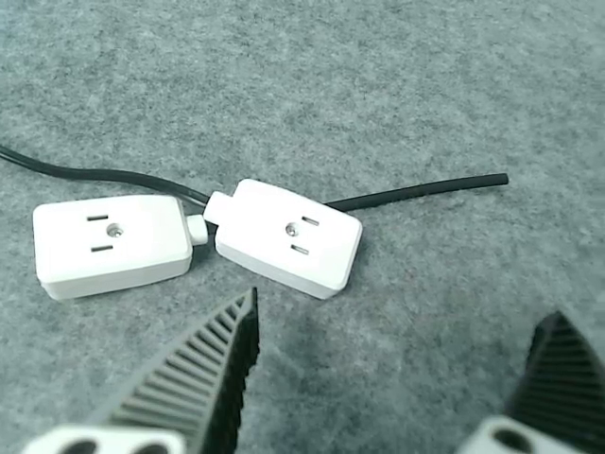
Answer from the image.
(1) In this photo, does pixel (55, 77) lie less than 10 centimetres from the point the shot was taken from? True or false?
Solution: false
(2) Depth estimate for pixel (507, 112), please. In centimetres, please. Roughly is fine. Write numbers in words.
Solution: nineteen centimetres
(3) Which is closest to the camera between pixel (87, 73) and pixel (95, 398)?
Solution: pixel (95, 398)
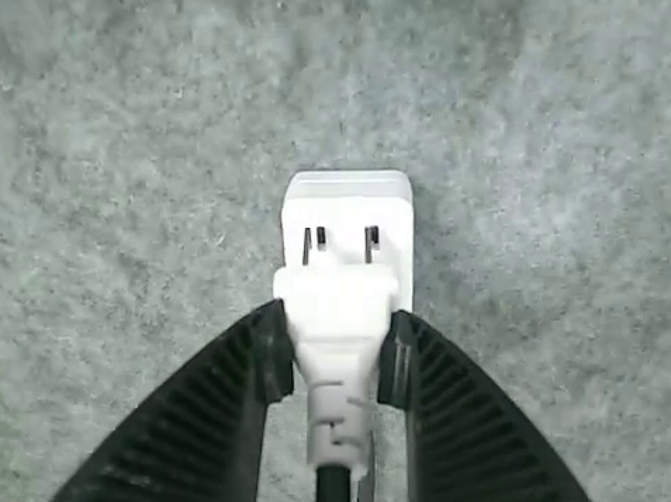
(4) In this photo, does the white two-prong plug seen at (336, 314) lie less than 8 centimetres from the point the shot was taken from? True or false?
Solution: false
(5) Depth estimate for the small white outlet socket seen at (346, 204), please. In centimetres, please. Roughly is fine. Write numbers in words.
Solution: fourteen centimetres
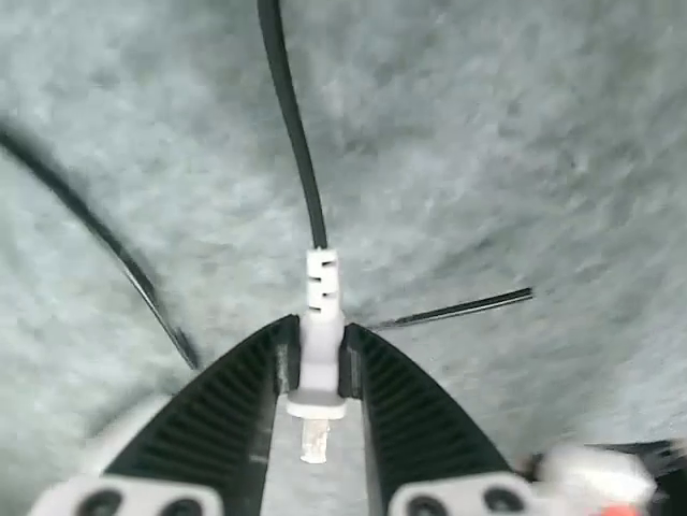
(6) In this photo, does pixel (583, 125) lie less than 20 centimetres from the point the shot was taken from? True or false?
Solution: true
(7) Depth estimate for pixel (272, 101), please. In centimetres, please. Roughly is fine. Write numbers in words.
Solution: thirteen centimetres
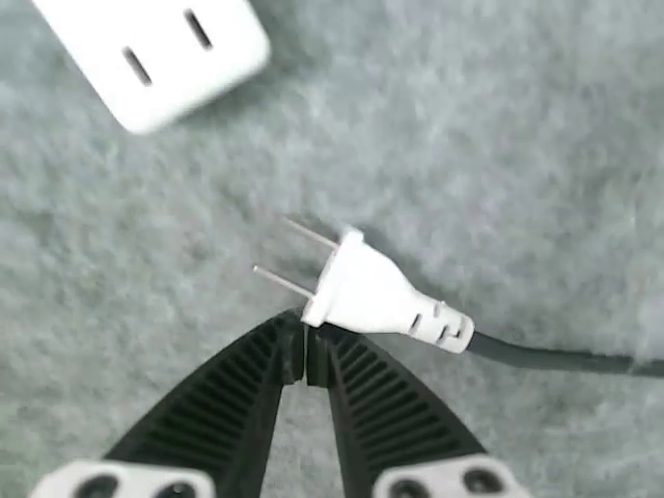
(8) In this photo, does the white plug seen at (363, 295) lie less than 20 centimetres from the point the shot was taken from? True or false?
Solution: true
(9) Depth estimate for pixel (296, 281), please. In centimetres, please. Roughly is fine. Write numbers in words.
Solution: twelve centimetres
